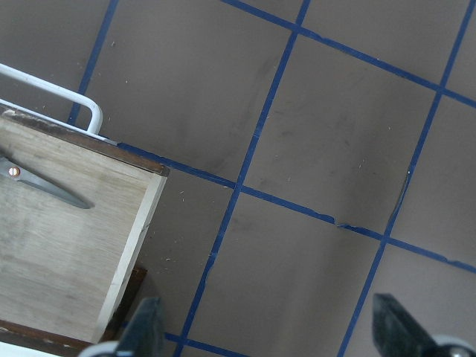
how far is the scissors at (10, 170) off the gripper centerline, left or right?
242 mm left, more or less.
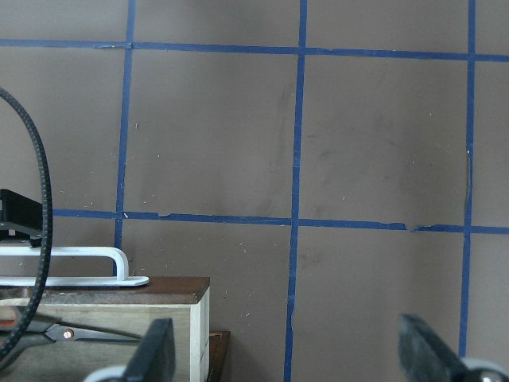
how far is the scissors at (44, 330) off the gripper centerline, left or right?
224 mm left, more or less.
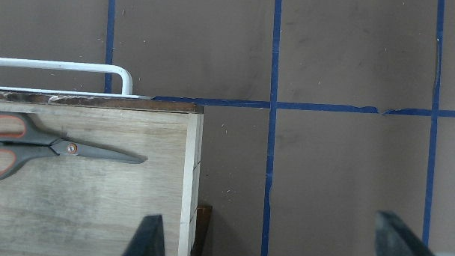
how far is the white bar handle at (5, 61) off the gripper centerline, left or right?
266 mm left, more or less.
